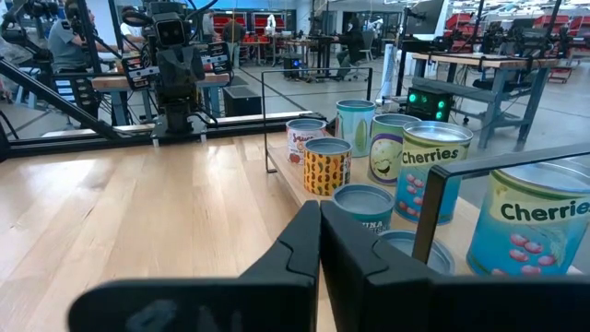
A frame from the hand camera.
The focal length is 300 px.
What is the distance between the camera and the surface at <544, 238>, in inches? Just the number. 8.3
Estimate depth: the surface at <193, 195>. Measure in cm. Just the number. 47.5
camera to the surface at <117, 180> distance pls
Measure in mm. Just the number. 529
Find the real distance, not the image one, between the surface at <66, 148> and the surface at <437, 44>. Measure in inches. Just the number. 167.3
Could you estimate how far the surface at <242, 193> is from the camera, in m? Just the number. 0.482
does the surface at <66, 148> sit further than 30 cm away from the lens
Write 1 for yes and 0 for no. 1
